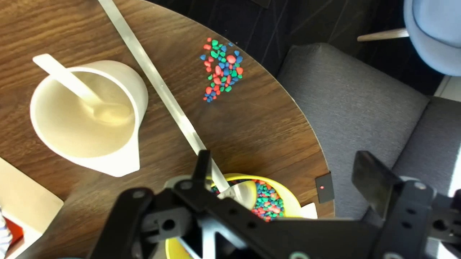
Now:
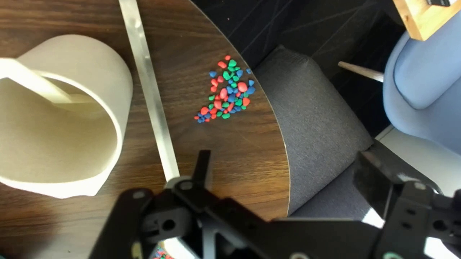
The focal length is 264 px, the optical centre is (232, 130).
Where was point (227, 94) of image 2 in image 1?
[221, 69]
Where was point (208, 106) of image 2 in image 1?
[210, 85]
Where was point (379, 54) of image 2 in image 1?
[397, 13]
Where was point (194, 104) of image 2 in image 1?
[199, 88]
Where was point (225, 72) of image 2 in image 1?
[212, 52]
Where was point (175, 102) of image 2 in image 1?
[183, 91]
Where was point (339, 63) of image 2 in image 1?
[358, 38]
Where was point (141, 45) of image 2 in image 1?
[141, 53]
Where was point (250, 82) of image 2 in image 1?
[236, 52]
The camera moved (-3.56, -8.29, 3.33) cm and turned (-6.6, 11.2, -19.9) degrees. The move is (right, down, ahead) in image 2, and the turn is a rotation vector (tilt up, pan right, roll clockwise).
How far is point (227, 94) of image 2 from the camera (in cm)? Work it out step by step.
Same point in image 1: (221, 69)
Lens distortion: small
Without the rotation = (221, 69) rotated by (6.6, -11.2, 19.9) degrees = (196, 26)
Shift in y = 26 - 94 = -68 px
Pixels from centre = 26 - 130 = -104 px
Depth = (focal length * move down - pixels from centre * move ahead) / shift = (264 * (-8.29) - (-104) * 3.33) / (-68) = (-2188.56 - (-346.32)) / (-68) = -1842.24 / (-68) = 27.1 cm
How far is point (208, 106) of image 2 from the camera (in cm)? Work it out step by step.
Same point in image 1: (210, 85)
Lens distortion: small
Without the rotation = (210, 85) rotated by (6.6, -11.2, 19.9) degrees = (180, 37)
Shift in y = 37 - 106 = -69 px
Pixels from centre = 37 - 130 = -93 px
Depth = (focal length * move down - pixels from centre * move ahead) / shift = (264 * (-8.29) - (-93) * 3.33) / (-69) = (-2188.56 - (-309.69)) / (-69) = -1878.87 / (-69) = 27.2 cm
